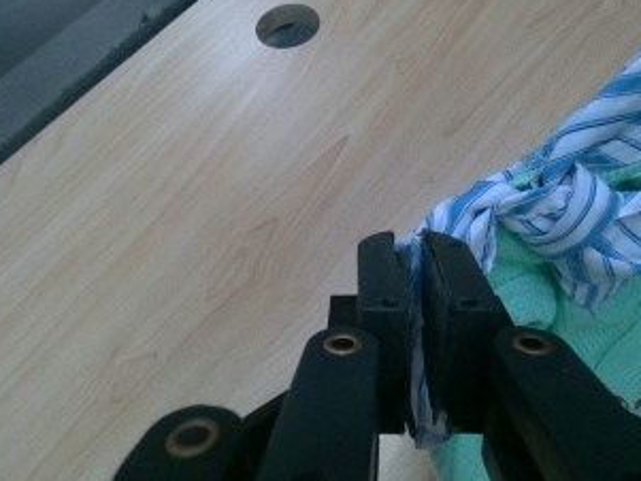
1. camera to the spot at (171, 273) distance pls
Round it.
Somewhere near 11 inches.
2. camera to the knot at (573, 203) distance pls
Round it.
Somewhere near 4 inches.
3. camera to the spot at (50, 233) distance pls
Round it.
Somewhere near 12 inches.
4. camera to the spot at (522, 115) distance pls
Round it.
Somewhere near 11 inches.
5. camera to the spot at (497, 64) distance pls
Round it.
Somewhere near 12 inches.
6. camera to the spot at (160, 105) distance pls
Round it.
Somewhere near 13 inches.
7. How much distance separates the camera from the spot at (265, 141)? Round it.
Estimated at 12 inches.
